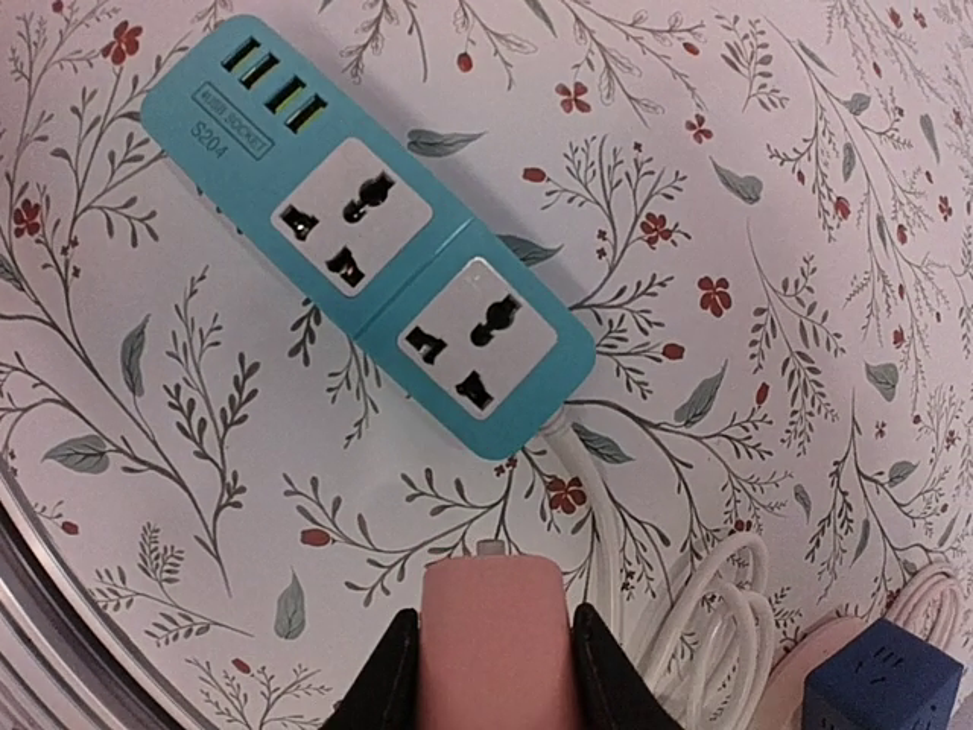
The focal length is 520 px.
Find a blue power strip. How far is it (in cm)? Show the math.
Location: (320, 186)
Endpoints: (309, 297), (428, 172)
Size in pixels = sqrt((428 - 309)**2 + (297 - 172)**2) = 173 px
True size ~ 4.8 cm
Distance = focal length * true size / size in pixels = 520 * 4.8 / 173 = 14.4 cm
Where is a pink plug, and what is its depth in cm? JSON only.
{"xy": [494, 637], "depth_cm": 7.6}
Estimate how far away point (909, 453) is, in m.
0.223
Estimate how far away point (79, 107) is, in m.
0.139
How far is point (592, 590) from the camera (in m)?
0.190
